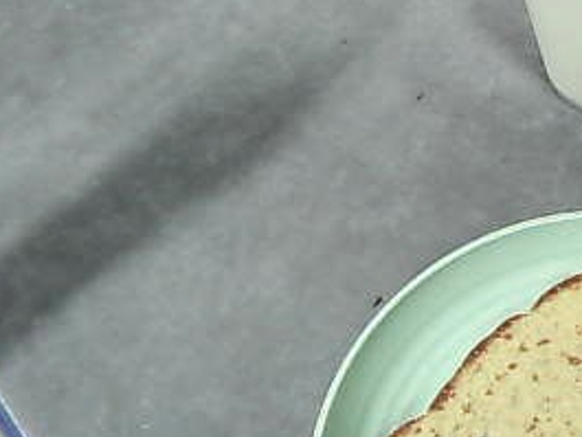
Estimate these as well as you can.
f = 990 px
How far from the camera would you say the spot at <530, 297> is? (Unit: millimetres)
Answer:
Approx. 395 mm
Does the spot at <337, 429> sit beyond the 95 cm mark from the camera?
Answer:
No
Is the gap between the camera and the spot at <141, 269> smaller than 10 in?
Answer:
No
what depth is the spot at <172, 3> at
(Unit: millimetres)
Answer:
Approx. 644 mm
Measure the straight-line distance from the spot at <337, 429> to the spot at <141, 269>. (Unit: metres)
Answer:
Approx. 0.160 m
